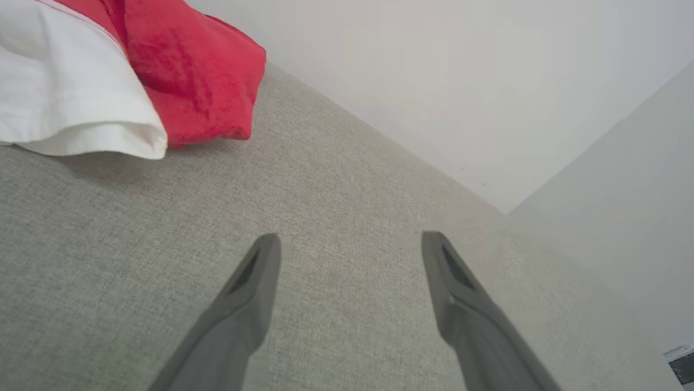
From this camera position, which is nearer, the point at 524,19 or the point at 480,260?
the point at 480,260

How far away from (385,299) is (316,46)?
1.566ft

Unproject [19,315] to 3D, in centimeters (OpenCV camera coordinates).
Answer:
(-12.8, 4.7, 13.7)

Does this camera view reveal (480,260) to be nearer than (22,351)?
No

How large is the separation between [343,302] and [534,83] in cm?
58.2

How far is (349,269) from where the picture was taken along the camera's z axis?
237 millimetres

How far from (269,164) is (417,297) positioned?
5.71 inches

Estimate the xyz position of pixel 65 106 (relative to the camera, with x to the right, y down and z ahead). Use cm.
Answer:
(-11.8, -3.8, 14.6)

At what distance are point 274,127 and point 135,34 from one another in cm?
11.9

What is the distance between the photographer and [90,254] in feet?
0.533

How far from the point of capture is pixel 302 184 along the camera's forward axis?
0.877 ft

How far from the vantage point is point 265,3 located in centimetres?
54.5

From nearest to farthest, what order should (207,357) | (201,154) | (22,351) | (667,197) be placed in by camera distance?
(207,357) < (22,351) < (201,154) < (667,197)

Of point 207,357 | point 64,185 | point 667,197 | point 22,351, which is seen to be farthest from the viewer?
point 667,197

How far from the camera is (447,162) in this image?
71.9cm

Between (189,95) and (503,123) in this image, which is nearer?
(189,95)

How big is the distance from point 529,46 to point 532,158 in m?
0.233

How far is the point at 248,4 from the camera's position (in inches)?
21.47

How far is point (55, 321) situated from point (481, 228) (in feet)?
1.169

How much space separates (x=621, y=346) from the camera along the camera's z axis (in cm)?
39.8

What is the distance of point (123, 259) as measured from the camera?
168mm

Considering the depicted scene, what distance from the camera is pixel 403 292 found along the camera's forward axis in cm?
25.1

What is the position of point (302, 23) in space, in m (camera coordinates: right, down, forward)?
(-0.073, -0.279, 0.561)
